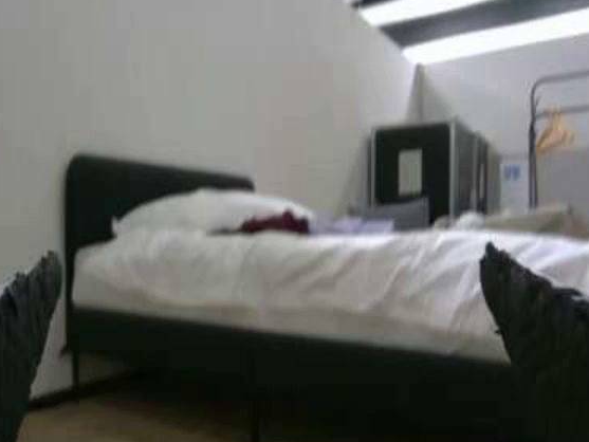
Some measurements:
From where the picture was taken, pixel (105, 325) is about 2.00 metres away.
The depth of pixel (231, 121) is 3.14 metres.
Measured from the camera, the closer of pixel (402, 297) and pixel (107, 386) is pixel (402, 297).
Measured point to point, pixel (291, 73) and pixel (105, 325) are 2.19 metres apart.
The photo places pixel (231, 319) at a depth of 1.67 metres.
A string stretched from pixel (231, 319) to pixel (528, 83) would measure 4.86 metres.
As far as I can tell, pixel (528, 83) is 5.62 metres from the camera.
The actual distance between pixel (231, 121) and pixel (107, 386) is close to 1.41 metres.
